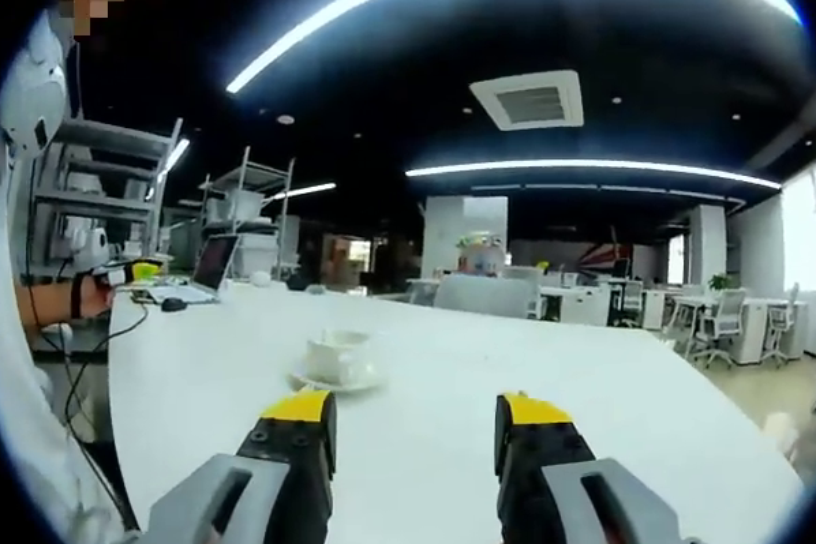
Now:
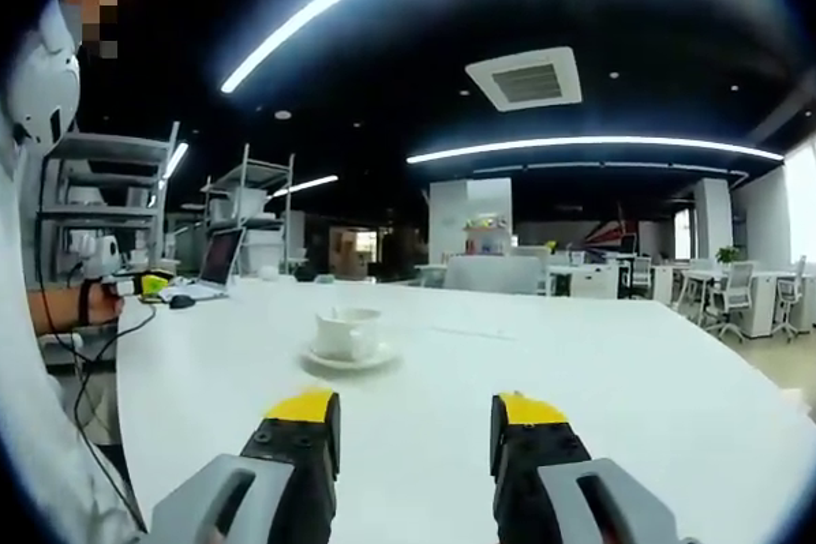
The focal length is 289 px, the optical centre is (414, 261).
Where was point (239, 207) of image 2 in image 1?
[235, 209]
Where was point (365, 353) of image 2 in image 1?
[352, 378]
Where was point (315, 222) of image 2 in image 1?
[310, 229]
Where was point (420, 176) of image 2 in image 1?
[418, 189]
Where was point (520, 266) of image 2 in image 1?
[512, 287]
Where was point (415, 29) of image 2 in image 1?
[422, 43]
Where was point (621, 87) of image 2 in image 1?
[623, 113]
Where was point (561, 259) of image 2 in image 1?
[553, 280]
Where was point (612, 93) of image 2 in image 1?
[613, 118]
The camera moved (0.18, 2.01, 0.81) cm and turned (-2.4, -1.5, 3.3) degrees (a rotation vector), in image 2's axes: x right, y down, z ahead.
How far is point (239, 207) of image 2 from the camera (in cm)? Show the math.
Match in image 1: (235, 209)
Lens distortion: too large to triangulate
Estimated depth ≈ 246.0 cm
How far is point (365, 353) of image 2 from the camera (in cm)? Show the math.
Match in image 1: (352, 378)
Lens distortion: too large to triangulate
Estimated depth ≈ 36.9 cm
